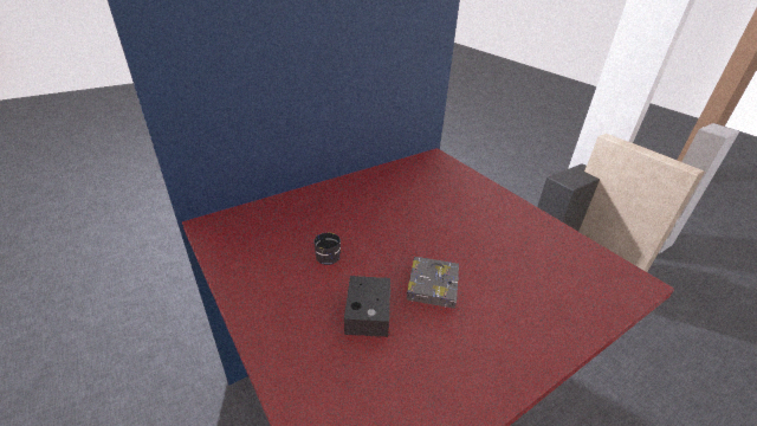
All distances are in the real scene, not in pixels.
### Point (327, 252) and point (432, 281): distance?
24.9 cm.

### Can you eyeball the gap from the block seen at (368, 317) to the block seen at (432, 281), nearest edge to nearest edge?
3.7 cm.

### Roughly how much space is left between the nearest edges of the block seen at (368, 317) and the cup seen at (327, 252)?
9.5 cm.

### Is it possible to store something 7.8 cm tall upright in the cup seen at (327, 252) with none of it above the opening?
Nope.

